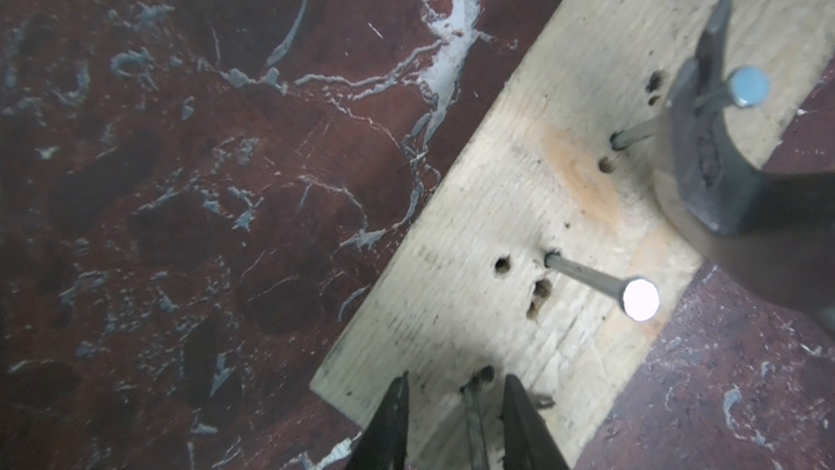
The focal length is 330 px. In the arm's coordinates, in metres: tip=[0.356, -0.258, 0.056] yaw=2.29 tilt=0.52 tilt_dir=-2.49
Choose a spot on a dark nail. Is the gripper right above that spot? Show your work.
Dark nail: at (476, 423)
Going straight down, the gripper lands at: (455, 383)
Error right in the image: about 0.005 m
Error up in the image: about -0.005 m
Image right, in the arm's axes = (cos(yaw), sin(yaw)) = (cos(2.29), sin(2.29)) = (-0.659, 0.752)
Image up, in the arm's axes = (-sin(yaw), cos(yaw)) = (-0.752, -0.659)
Move = error right * image right + error up * image up = 0.005 * (-0.659, 0.752) + (-0.005) * (-0.752, -0.659) = (0.000, 0.007) m
Goal = tip + move = (0.356, -0.258) + (0.000, 0.007) = (0.356, -0.251) m
Distance to move = sqrt(0.000^2 + 0.007^2) = 0.007 m
Lined up (within 0.02 m)? 0.007 < 0.02, so yes
